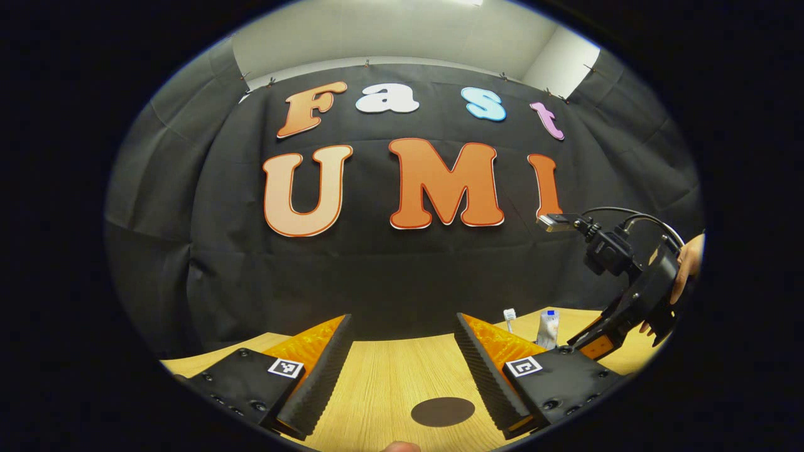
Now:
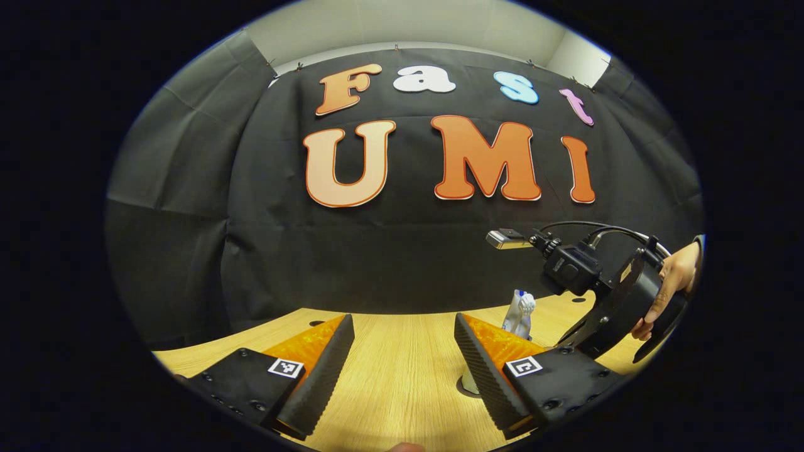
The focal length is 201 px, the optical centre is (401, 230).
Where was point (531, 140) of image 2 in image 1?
[495, 161]
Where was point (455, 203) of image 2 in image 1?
[411, 233]
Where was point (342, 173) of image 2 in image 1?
[298, 201]
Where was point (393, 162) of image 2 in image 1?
[349, 190]
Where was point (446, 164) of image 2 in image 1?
[402, 191]
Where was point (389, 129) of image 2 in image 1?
[346, 154]
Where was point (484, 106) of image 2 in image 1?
[447, 126]
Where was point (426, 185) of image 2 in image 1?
[382, 214]
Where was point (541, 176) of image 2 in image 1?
[504, 198]
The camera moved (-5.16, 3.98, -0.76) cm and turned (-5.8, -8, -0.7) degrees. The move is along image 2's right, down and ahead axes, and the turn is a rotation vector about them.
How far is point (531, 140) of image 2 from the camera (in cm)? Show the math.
Match in image 1: (495, 161)
Lens distortion: too large to triangulate
Estimated depth ≈ 56.6 cm
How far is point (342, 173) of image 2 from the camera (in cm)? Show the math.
Match in image 1: (298, 201)
Lens distortion: too large to triangulate
Estimated depth ≈ 59.4 cm
